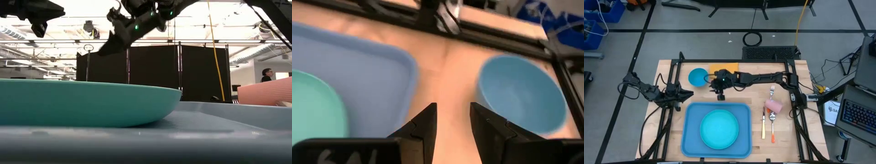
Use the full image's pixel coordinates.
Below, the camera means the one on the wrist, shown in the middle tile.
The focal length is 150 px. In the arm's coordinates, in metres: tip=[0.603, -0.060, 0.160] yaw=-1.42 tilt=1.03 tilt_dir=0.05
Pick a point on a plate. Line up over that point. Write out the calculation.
Plate: pixel (315, 109)
Where the gripper would land: (428, 154)
Error right in the image: about -0.190 m
Error up in the image: about 0.058 m
Image right, in the arm's axes = (cos(yaw), sin(yaw)) = (cos(-1.42), sin(-1.42)) = (0.150, -0.989)
Image up, in the arm's axes = (-sin(yaw), cos(yaw)) = (0.989, 0.150)
Move = error right * image right + error up * image up = -0.190 * (0.150, -0.989) + 0.058 * (0.989, 0.150) = (0.029, 0.197) m
Goal = tip + move = (0.603, -0.060) + (0.029, 0.197) = (0.632, 0.137) m
Length of the move = sqrt(0.029^2 + 0.197^2) = 0.199 m
Lined up before moving (within 0.02 m)? 0.199 >= 0.02, so no
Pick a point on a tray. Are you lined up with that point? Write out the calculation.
Tray: pixel (383, 72)
Where the gripper would land: (428, 154)
Error right in the image: about -0.101 m
Error up in the image: about 0.147 m
Image right, in the arm's axes = (cos(yaw), sin(yaw)) = (cos(-1.42), sin(-1.42)) = (0.150, -0.989)
Image up, in the arm's axes = (-sin(yaw), cos(yaw)) = (0.989, 0.150)
Move = error right * image right + error up * image up = -0.101 * (0.150, -0.989) + 0.147 * (0.989, 0.150) = (0.130, 0.122) m
Goal = tip + move = (0.603, -0.060) + (0.130, 0.122) = (0.733, 0.062) m
Length of the move = sqrt(0.130^2 + 0.122^2) = 0.178 m
Lined up (within 0.02 m)? 0.178 >= 0.02, so no
